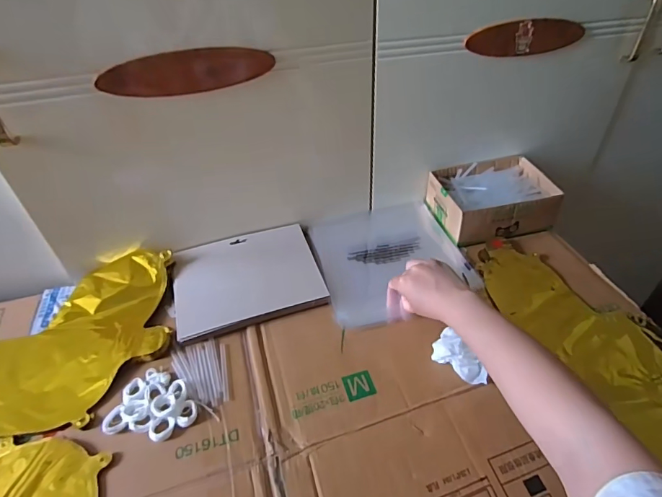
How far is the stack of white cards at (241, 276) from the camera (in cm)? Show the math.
Edge pixels: (173, 309), (320, 269)
Physical span ≈ 21.6 cm
Span in pixels = √((320 − 173)² + (309 − 269)²) = 152 px
Focal length ≈ 430 px
Depth = focal length × physical span / span in pixels = 430 × 21.6 / 152 = 61.1 cm
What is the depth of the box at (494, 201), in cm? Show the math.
Edge pixels: (429, 212), (559, 188)
Physical span ≈ 22.1 cm
Span in pixels = √((559 − 429)² + (212 − 188)²) = 132 px
Depth = focal length × physical span / span in pixels = 430 × 22.1 / 132 = 72.0 cm
